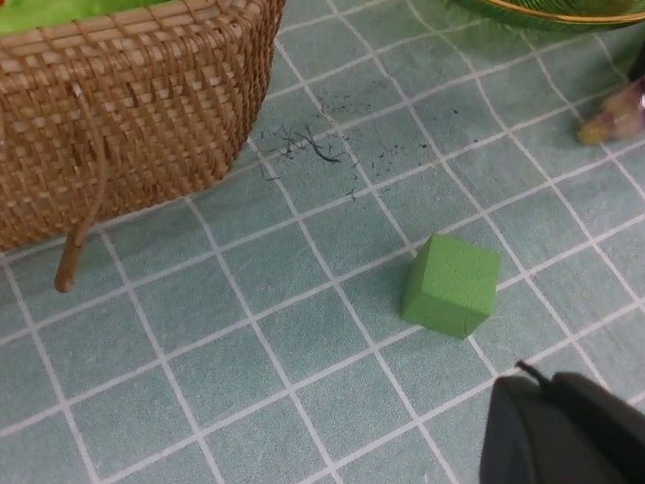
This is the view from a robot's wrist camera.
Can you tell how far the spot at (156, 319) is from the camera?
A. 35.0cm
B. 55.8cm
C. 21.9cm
A
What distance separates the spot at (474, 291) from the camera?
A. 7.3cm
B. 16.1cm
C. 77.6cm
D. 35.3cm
D
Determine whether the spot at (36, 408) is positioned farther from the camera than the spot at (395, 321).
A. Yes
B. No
B
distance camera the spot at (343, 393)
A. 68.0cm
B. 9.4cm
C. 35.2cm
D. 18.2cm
C
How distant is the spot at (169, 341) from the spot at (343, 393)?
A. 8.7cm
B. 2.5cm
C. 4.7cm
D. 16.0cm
A
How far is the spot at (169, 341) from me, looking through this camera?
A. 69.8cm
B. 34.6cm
B
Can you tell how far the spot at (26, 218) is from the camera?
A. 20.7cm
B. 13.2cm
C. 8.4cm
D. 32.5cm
D
